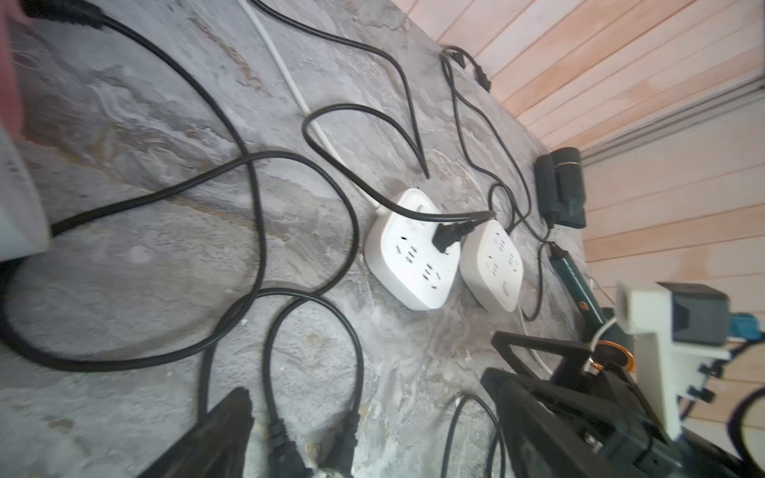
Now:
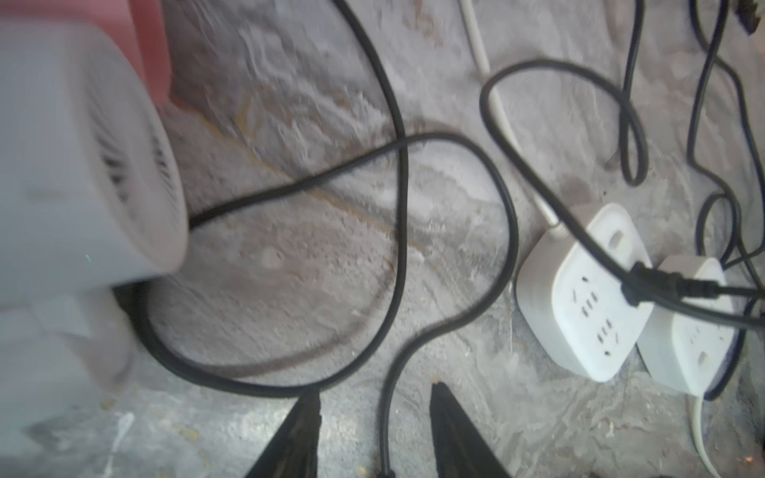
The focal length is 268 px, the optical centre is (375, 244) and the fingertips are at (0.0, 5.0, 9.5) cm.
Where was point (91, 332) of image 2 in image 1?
out of view
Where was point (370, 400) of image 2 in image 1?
[255, 362]
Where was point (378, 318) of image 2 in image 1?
[248, 292]
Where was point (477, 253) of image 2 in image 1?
[328, 235]
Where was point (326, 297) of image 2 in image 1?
[199, 281]
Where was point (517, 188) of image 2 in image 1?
[351, 188]
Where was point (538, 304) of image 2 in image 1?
[377, 261]
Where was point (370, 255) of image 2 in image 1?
[236, 244]
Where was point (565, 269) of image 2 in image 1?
[387, 232]
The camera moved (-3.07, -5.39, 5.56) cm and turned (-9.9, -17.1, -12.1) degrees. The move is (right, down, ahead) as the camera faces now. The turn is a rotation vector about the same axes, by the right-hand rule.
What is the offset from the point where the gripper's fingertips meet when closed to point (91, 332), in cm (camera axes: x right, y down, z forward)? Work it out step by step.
Same point in image 1: out of view, so can't triangulate
Depth by eye: about 8.6 cm
Right of the camera: about -9.2 cm
Down from the camera: about 2.6 cm
From the fingertips = (right, down, depth) - fingertips = (-9.2, 2.6, 8.6) - (0.0, 5.0, 9.5) = (-9.2, -2.4, -0.9) cm
Between the fingers? no
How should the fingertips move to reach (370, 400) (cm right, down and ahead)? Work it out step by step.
Same point in image 1: (255, 362)
Lens distortion: small
Corrected for the turn = (255, 362) rotated by (9.9, 17.1, 12.1) degrees = (331, 287)
Shift in y = 287 - 400 = -113 px
Pixels from centre = 287 - 244 = 43 px
Depth = (focal length * move down - pixels from centre * move ahead) / shift = (268 * (-5.39) - 43 * 5.56) / (-113) = (-1444.52 - 239.08) / (-113) = -1683.6 / (-113) = 14.9 cm
Right of the camera: about -0.3 cm
Down from the camera: about 8.1 cm
From the fingertips = (right, down, depth) - fingertips = (-0.3, 8.1, 14.9) - (0.0, 5.0, 9.5) = (-0.3, 3.1, 5.4) cm
Between the fingers? no
